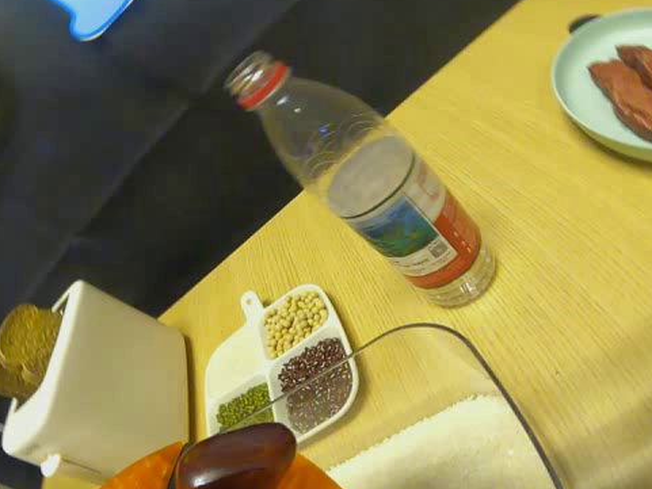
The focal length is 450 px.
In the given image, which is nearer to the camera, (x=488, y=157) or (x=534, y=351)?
(x=534, y=351)

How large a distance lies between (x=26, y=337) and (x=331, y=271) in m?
0.297

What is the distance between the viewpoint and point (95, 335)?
1.144 ft

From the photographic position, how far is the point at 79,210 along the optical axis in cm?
52.7

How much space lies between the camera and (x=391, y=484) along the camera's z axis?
233 mm

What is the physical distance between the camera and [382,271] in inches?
14.73

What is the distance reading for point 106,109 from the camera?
0.473 meters

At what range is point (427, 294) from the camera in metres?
0.299

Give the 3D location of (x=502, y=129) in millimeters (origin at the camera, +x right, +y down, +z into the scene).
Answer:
(167, -117, 366)

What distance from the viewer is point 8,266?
21.01 inches

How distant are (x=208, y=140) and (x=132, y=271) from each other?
0.810ft

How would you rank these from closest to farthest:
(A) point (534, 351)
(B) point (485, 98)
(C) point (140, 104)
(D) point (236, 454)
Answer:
(D) point (236, 454) → (A) point (534, 351) → (B) point (485, 98) → (C) point (140, 104)

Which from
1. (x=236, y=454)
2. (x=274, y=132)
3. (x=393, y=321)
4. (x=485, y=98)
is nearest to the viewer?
(x=236, y=454)

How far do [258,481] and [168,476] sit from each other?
32 mm

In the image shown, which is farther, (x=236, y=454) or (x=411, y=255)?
(x=411, y=255)

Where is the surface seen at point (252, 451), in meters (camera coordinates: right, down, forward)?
(-0.014, 0.054, 0.089)

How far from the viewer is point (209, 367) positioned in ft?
1.418

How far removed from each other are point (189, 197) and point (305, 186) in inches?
14.56

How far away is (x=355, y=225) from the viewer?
9.56 inches

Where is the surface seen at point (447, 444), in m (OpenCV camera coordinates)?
(0.080, 0.131, 0.230)

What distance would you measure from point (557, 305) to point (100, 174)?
533 mm

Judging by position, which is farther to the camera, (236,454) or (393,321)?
(393,321)

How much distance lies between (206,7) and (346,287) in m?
0.400
